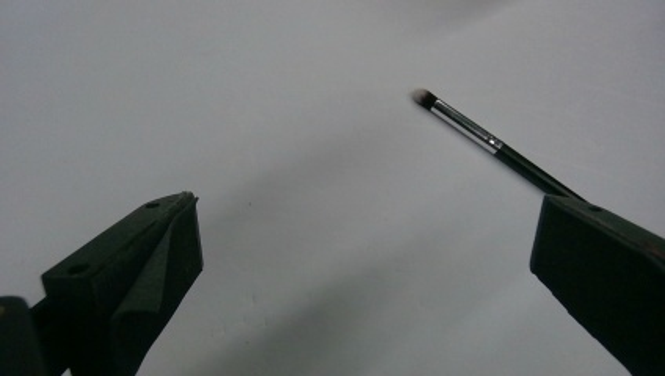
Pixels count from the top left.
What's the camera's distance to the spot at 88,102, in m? about 0.174 metres
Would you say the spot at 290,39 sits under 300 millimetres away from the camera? yes
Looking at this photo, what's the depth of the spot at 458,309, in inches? about 5.8 inches
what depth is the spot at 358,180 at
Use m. about 0.168 metres
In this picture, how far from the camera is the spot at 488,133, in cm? about 18.3 centimetres
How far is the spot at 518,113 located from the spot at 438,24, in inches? about 3.0 inches
